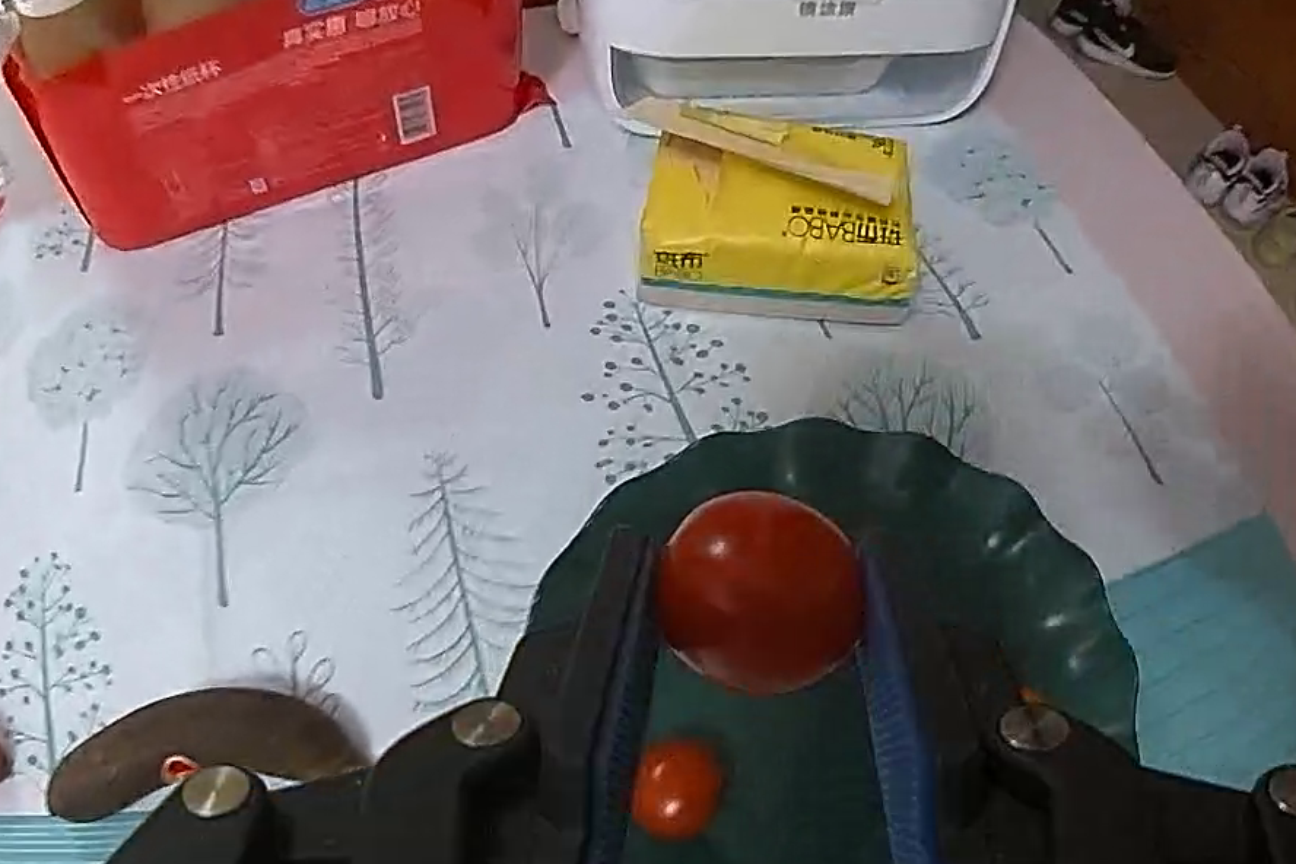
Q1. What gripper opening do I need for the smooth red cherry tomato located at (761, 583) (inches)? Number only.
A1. 1.0

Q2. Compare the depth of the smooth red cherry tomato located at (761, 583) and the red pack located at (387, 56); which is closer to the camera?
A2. smooth red cherry tomato

